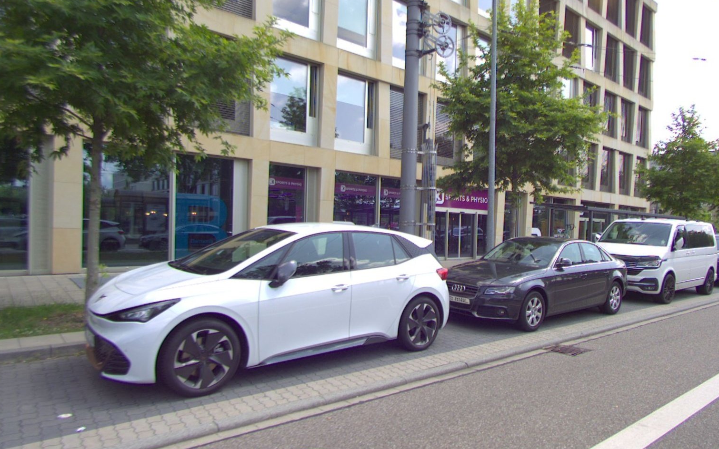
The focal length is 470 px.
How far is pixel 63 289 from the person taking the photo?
13011 millimetres

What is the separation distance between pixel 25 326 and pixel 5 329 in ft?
0.92

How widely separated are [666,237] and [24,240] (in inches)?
628

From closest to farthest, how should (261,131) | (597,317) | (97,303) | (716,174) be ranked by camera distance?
(97,303) < (597,317) < (261,131) < (716,174)

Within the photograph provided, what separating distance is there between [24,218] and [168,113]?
7.67 meters

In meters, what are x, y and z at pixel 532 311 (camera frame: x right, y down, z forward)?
(2.67, 1.30, 7.15)

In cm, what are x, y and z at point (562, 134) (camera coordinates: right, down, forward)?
(567, -242, 1298)

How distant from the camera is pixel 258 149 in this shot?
52.7ft

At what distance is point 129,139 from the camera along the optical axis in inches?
325

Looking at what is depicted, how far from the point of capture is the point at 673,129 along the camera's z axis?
24.2 metres

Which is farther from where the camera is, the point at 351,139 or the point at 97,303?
the point at 351,139

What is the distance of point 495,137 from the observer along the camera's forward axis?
11520 millimetres

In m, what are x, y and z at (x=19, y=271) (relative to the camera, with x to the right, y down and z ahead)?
(-8.65, 1.16, 12.53)

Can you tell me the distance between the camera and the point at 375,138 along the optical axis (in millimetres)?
19296

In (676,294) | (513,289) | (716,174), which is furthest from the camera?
(716,174)

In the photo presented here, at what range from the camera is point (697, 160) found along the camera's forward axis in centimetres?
2267

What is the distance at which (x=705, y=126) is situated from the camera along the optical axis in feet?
75.7

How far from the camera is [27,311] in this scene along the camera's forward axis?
8.14 metres

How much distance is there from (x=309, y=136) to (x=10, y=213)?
9136mm

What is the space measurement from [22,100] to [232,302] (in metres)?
5.65

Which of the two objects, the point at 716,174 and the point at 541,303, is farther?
the point at 716,174

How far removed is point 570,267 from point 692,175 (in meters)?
20.8

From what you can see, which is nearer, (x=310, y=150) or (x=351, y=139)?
(x=310, y=150)
